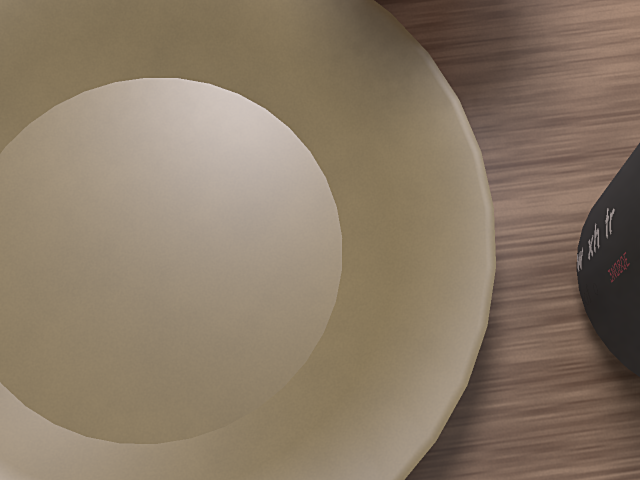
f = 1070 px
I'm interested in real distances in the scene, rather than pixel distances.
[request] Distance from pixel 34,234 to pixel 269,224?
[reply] Approximately 75 millimetres
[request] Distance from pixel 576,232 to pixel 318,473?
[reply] Approximately 115 millimetres
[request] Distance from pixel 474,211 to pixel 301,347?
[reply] Approximately 67 millimetres
